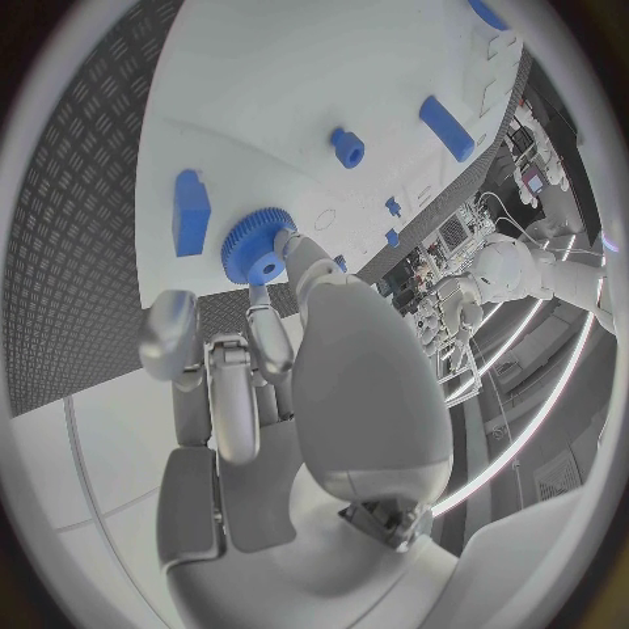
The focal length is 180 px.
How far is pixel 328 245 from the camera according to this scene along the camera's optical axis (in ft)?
0.681

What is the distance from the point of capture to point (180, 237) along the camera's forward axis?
57 mm

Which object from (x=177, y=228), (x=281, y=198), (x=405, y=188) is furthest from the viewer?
(x=405, y=188)

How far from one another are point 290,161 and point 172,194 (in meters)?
0.062

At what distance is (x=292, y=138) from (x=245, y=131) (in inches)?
0.93

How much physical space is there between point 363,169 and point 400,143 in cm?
3.5

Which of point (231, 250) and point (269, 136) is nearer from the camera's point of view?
point (269, 136)

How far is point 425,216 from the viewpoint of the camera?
0.350 meters

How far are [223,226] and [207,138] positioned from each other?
1.96 inches

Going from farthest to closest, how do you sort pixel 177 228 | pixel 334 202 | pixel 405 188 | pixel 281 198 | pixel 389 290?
pixel 389 290
pixel 405 188
pixel 334 202
pixel 281 198
pixel 177 228

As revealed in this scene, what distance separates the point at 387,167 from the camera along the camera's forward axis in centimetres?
12.7

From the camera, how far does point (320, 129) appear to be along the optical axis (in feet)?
0.231

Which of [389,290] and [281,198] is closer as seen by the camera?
[281,198]

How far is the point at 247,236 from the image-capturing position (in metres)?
0.110

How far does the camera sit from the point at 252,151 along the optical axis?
2.74 inches

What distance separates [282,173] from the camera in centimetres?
9.1

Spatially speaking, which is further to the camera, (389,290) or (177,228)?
(389,290)

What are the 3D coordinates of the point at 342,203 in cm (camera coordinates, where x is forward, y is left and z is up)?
(15.0, -3.1, 8.3)

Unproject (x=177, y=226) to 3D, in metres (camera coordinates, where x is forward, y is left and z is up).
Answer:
(0.058, 0.054, 0.030)

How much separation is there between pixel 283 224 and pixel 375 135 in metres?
0.080

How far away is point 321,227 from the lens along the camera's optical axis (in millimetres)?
165

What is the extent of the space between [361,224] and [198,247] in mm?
195

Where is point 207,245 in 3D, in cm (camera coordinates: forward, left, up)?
(10.3, 6.7, 3.7)
